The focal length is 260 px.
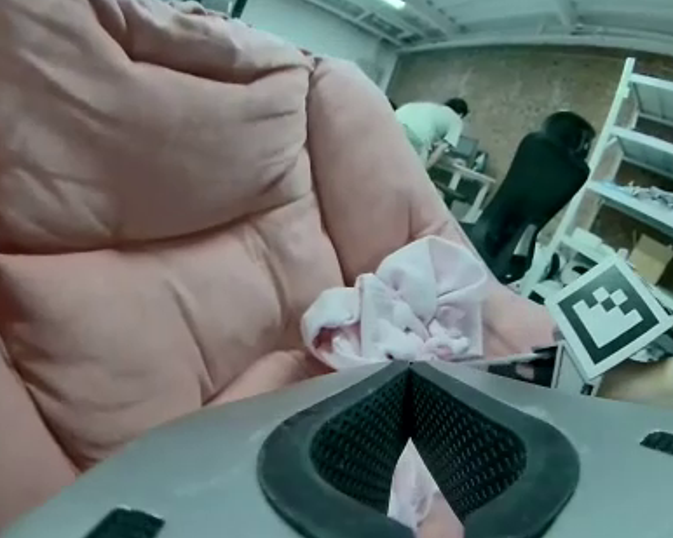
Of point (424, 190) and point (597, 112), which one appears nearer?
point (424, 190)

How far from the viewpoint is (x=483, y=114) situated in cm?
258.0

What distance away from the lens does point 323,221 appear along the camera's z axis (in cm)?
36.1

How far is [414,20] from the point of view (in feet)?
10.20

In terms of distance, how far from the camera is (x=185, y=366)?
212 mm

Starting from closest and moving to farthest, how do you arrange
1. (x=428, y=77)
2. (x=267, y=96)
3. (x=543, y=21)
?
(x=267, y=96) → (x=543, y=21) → (x=428, y=77)

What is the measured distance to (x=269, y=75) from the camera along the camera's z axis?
238 mm

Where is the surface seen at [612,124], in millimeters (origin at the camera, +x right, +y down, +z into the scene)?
(1787, -931, 962)

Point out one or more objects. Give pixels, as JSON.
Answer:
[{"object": "cloth", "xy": [410, 486]}]

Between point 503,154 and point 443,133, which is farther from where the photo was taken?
point 503,154

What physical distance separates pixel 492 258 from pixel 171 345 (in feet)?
3.90

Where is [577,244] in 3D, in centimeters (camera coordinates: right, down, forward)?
(162.1, -12.0, 131.2)

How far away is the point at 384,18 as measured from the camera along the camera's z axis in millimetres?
3155

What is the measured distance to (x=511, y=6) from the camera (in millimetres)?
1731

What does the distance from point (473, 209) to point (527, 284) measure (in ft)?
4.25

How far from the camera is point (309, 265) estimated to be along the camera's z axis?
0.33m

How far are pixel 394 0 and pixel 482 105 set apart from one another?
1879mm

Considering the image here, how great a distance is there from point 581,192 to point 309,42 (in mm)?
4929
